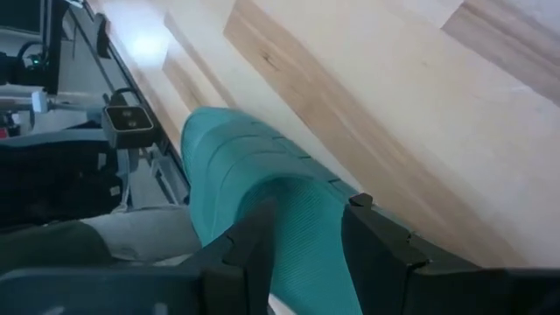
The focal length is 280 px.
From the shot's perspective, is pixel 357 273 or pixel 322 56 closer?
pixel 357 273

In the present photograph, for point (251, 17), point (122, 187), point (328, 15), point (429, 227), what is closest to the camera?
point (429, 227)

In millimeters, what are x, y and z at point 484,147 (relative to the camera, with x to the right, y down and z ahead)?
(96, -6, 134)

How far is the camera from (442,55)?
14.1 centimetres

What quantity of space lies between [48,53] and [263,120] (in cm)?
65.4

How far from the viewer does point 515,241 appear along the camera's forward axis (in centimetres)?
13.0

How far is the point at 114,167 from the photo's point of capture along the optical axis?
1.379 metres

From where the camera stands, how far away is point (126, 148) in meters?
0.318

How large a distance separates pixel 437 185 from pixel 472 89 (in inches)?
1.95

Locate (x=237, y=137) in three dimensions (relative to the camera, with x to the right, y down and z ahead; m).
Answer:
(-0.029, -0.015, 0.188)

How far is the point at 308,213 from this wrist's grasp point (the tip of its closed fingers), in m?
0.064

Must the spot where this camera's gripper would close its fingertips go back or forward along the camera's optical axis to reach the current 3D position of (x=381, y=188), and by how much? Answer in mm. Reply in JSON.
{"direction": "forward", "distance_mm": 60}

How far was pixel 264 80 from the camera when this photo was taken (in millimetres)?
222

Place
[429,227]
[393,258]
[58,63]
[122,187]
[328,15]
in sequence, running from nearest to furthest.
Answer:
[393,258] → [429,227] → [328,15] → [58,63] → [122,187]

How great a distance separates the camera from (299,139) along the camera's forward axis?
0.205 meters

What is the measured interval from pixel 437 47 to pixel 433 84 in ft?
0.059

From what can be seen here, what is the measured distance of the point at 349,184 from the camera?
0.601 feet

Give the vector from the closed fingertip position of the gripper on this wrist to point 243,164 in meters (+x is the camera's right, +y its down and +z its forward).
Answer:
(-0.032, -0.017, 0.057)

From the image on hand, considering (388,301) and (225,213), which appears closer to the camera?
(388,301)

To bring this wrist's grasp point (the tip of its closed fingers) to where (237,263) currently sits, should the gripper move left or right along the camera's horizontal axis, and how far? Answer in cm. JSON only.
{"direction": "left", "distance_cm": 2.0}

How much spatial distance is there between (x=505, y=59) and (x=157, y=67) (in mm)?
328

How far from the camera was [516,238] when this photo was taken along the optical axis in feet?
0.425

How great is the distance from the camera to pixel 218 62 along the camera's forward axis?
0.257 metres

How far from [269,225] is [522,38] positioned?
133mm

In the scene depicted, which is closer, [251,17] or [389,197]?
[389,197]

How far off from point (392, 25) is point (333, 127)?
0.217ft

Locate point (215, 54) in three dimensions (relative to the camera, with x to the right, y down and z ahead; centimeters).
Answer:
(-5.9, -9.7, 25.8)
